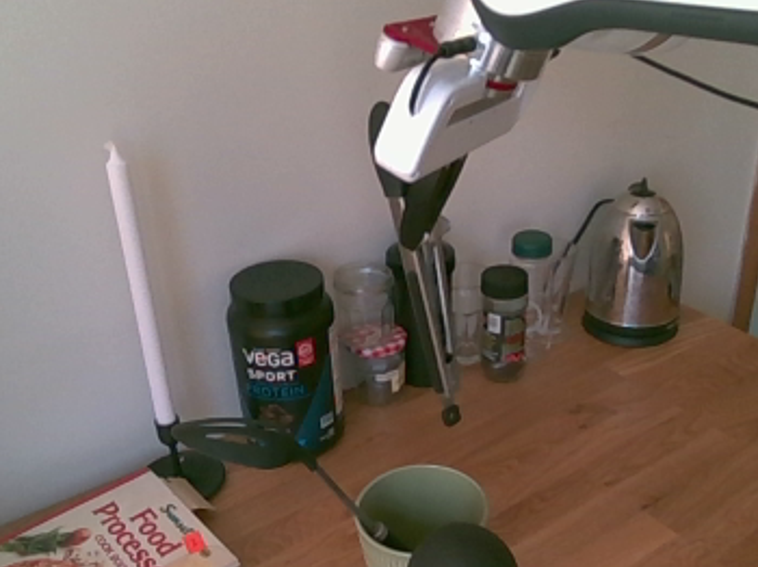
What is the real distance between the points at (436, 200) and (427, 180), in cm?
2.2
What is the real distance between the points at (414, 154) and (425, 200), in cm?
10.9
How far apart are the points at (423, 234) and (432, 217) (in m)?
0.017
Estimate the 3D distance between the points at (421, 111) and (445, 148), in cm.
5.5
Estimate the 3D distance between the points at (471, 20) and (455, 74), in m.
0.042
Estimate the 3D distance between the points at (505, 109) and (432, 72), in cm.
14.6
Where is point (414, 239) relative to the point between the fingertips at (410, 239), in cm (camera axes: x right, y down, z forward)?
0.4, 0.1, -1.2
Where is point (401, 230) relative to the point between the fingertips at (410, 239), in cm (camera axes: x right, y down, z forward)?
-0.7, -0.6, -0.9
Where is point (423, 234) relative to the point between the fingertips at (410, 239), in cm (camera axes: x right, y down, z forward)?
1.1, -0.2, -1.4
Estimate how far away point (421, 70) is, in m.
0.568
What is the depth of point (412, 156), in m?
0.600
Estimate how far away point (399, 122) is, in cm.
59.5
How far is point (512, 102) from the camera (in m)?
0.712
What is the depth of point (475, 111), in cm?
65.1
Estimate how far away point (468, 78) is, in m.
0.602
